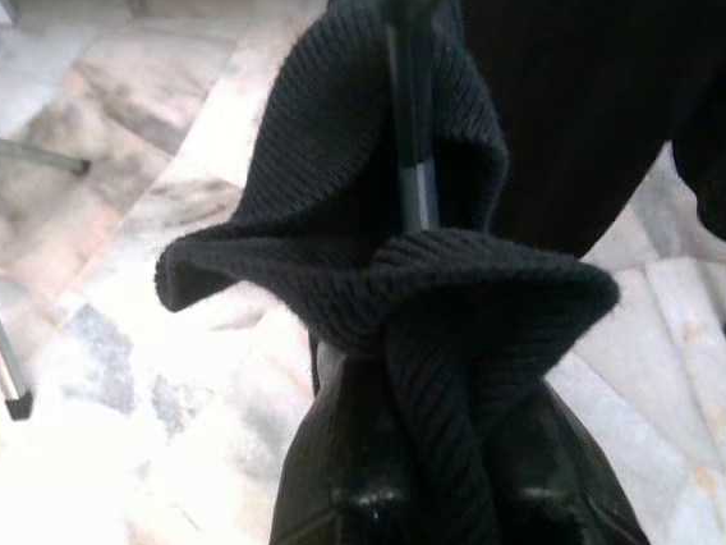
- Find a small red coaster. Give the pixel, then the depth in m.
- This photo doesn't show any small red coaster.
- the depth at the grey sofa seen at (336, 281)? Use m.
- I don't see the grey sofa anywhere in the frame.
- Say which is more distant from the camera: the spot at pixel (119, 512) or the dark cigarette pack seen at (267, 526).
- I don't see a dark cigarette pack.
